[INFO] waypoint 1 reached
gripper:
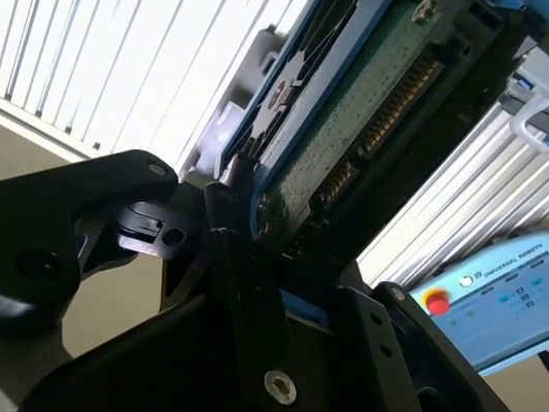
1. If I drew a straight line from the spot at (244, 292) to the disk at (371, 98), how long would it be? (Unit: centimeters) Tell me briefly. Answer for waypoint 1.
I'd say 5.5 cm.
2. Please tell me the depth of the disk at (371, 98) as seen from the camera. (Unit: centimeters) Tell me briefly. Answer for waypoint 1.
Roughly 9.9 cm.
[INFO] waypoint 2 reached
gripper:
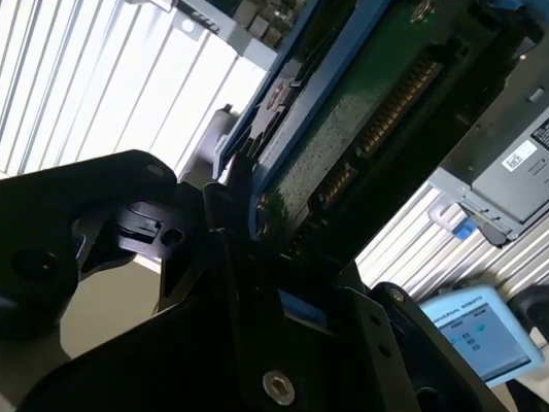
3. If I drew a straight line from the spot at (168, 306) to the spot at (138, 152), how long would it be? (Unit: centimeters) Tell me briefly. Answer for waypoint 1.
Close to 4.3 cm.
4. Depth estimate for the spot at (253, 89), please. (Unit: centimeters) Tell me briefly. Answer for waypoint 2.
The spot at (253, 89) sits about 49.0 cm away.
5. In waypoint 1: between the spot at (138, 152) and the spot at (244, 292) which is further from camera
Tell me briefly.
The spot at (138, 152) is the more distant one.
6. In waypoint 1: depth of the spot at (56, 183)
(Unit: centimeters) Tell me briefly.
8.5 cm.
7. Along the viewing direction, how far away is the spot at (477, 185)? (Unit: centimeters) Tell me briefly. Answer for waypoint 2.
That's 35.6 cm.
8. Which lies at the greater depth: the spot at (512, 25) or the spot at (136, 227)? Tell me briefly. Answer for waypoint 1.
The spot at (136, 227) is farther.
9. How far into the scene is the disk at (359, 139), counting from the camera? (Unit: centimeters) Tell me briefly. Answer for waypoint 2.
That's 9.7 cm.
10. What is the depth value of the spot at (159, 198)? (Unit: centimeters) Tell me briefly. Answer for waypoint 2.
10.6 cm from the camera.
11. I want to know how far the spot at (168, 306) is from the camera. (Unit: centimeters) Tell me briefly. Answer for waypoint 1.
About 10.2 cm.
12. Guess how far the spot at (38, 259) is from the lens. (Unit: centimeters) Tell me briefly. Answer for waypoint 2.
That's 6.8 cm.
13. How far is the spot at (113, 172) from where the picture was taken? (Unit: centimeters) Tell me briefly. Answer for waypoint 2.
Estimated at 9.9 cm.
